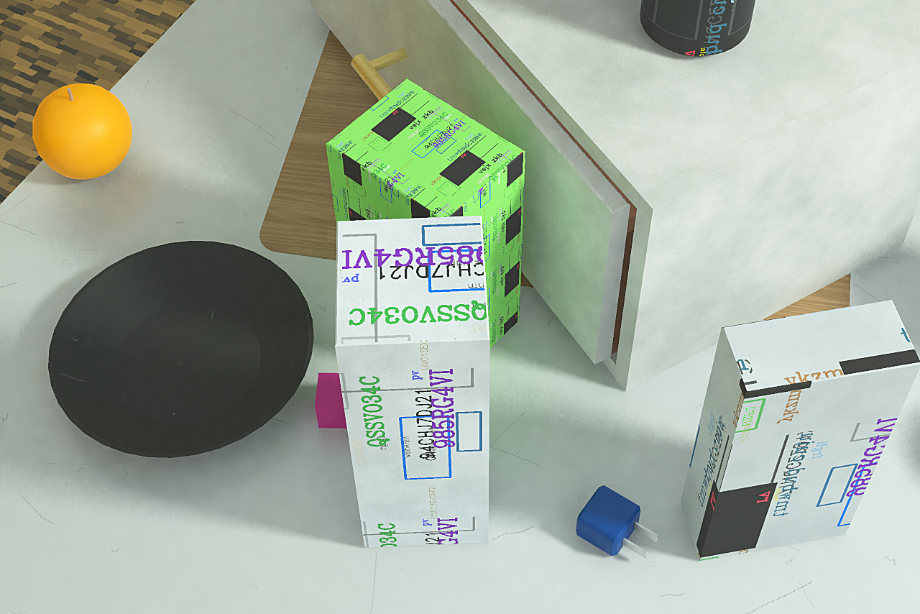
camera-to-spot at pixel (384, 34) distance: 0.968m
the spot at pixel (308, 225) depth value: 0.975m
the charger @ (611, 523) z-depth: 0.810m
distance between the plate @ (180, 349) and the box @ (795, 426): 0.404m
